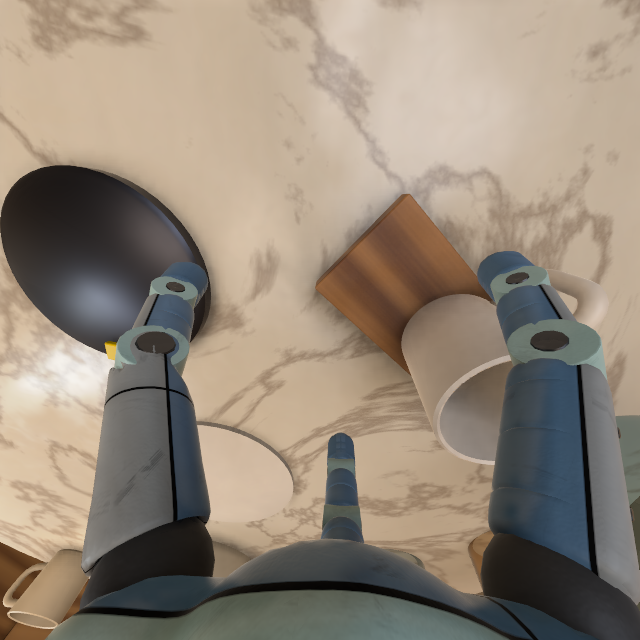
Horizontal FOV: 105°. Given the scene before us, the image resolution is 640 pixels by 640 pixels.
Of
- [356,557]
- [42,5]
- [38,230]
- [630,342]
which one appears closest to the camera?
[356,557]

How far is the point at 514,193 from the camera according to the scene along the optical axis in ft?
0.609

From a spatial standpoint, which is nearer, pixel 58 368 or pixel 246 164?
pixel 246 164

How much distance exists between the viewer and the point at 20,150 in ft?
0.627

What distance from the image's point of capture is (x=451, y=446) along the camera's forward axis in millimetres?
156

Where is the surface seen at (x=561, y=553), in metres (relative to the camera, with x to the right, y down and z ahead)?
(0.036, 0.035, 0.036)

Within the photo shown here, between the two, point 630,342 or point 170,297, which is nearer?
point 170,297

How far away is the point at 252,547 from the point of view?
471 mm

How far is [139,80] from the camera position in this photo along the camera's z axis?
16.8 cm

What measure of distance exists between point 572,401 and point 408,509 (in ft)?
1.465

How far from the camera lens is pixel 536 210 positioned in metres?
0.190

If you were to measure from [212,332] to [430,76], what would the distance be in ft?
0.892

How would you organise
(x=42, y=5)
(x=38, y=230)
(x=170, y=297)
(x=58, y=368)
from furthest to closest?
1. (x=58, y=368)
2. (x=38, y=230)
3. (x=42, y=5)
4. (x=170, y=297)

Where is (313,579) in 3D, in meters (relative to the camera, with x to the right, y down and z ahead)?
(-0.001, 0.024, 0.023)

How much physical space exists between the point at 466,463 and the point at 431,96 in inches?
15.74

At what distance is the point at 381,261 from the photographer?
0.638 feet

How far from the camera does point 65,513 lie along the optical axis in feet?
1.484

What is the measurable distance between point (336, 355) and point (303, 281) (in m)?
0.088

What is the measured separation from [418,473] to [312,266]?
1.070ft

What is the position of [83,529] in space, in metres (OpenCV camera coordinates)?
(-0.465, 0.411, 0.477)

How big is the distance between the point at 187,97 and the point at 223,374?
0.809ft

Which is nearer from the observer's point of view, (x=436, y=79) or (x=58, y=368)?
(x=436, y=79)

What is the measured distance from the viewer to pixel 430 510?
381mm
